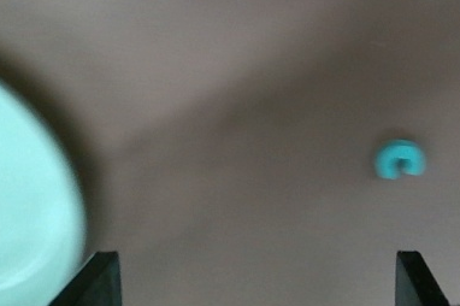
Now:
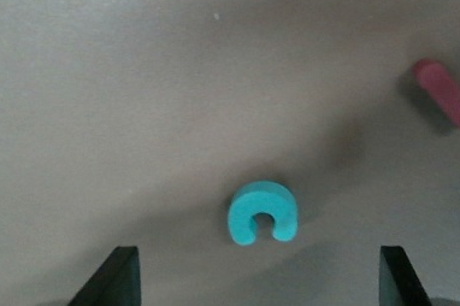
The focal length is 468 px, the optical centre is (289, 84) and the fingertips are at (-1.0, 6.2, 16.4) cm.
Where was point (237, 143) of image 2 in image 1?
[383, 117]
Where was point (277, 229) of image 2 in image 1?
[409, 168]
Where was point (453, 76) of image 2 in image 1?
out of view
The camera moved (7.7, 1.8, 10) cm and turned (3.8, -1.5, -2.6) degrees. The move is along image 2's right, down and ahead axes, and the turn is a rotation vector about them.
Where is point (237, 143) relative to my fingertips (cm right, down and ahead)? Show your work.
In image 1: (383, 117)
Lens distortion: small
Without the rotation = (383, 117) rotated by (-3.8, 1.5, 2.6) degrees = (394, 153)
Disparity in x = 394 - 237 = 157 px
Pixels from centre = 394 - 289 = 105 px
Depth = (focal length × move right - pixels from centre × move ahead) / disparity = (468 × 7.7 - 105 × 10) / 157 = (3603.6 - 1050) / 157 = 2553.6 / 157 = 16.3 cm
Right of the camera = (x - centre x) × depth / focal length = (237 - 289) × 16.3 / 468 = -1.8 cm
Down from the camera = (y - centre y) × depth / focal length = (143 - 84) × 16.3 / 468 = 2.1 cm
Offset = (right, down, depth) - fingertips = (-1.8, 2.1, 16.3) - (-1.0, 6.2, 16.4) = (-0.8, -4.1, -0.1) cm
Between the fingers? no
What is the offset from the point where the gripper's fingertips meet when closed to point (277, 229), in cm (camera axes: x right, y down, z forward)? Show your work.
In image 1: (409, 168)
Lens distortion: small
Without the rotation = (409, 168) rotated by (-3.8, 1.5, 2.6) degrees = (419, 207)
Disparity in x = 419 - 277 = 142 px
Pixels from centre = 419 - 289 = 130 px
Depth = (focal length × move right - pixels from centre × move ahead) / disparity = (468 × 7.7 - 130 × 10) / 142 = (3603.6 - 1300) / 142 = 2303.6 / 142 = 16.2 cm
Right of the camera = (x - centre x) × depth / focal length = (277 - 289) × 16.2 / 468 = -0.4 cm
Down from the camera = (y - centre y) × depth / focal length = (229 - 84) × 16.2 / 468 = 5.0 cm
Offset = (right, down, depth) - fingertips = (-0.4, 5.0, 16.2) - (-1.0, 6.2, 16.4) = (0.6, -1.2, -0.2) cm
Between the fingers? maybe
